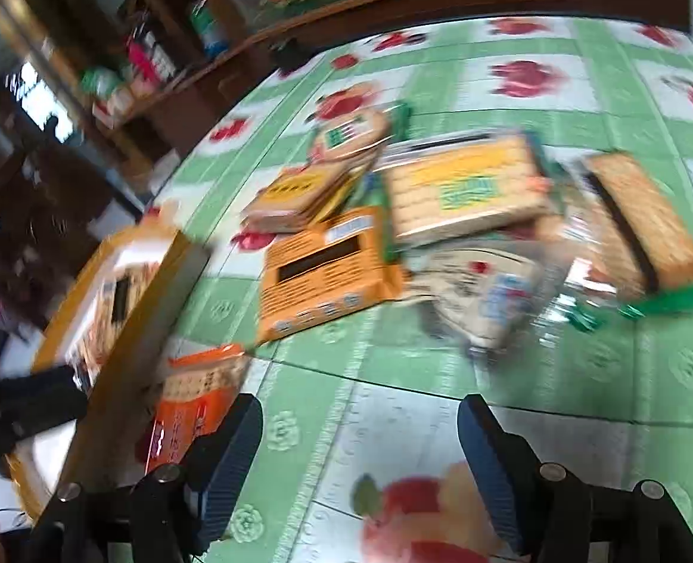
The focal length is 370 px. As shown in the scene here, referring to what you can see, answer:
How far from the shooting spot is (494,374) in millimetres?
159

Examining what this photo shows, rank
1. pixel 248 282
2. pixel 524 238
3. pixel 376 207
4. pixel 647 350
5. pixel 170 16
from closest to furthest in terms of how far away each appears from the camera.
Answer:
pixel 647 350
pixel 524 238
pixel 376 207
pixel 248 282
pixel 170 16

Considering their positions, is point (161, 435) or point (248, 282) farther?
point (248, 282)

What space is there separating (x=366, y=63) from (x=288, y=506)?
51.6 centimetres

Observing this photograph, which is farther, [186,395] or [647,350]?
[186,395]

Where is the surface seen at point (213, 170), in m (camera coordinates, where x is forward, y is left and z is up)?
(0.432, 0.170, 0.142)

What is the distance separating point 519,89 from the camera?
0.284m

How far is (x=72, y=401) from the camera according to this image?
0.123m

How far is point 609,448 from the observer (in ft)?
0.377

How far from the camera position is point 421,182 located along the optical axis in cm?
19.7

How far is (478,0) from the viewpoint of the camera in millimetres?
821

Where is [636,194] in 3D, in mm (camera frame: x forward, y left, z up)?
(137, -143, 46)

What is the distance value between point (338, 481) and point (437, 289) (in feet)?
0.337

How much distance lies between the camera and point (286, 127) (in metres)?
0.410

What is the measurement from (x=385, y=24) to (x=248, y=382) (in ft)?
4.010

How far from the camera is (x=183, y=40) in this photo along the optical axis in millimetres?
1209

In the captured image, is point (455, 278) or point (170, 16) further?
point (170, 16)

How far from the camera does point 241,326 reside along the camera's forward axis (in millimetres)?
246

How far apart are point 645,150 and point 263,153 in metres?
0.376

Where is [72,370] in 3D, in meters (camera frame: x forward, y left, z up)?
(0.189, 0.183, -0.055)

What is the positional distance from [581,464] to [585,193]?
128mm

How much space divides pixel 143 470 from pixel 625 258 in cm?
31.4

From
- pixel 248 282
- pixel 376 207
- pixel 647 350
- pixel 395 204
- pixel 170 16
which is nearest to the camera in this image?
pixel 647 350
